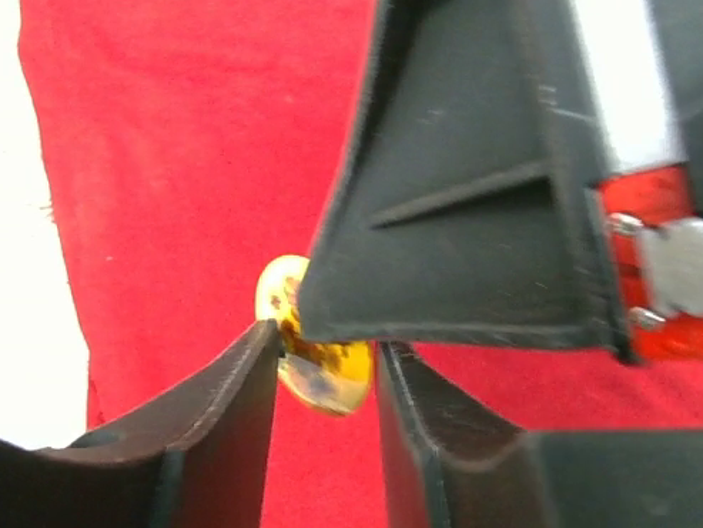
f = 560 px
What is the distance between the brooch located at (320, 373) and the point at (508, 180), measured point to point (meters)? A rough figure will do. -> It's about 0.08 m.
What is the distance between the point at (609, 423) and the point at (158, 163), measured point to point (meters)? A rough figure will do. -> It's about 0.25 m.
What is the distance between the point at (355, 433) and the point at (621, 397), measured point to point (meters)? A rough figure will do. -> It's about 0.12 m.
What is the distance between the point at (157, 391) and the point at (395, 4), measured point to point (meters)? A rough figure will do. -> It's about 0.23 m.
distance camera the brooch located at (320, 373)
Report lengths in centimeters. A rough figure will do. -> Approximately 14 cm.
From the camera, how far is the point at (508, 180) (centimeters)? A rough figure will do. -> Maybe 8 cm.
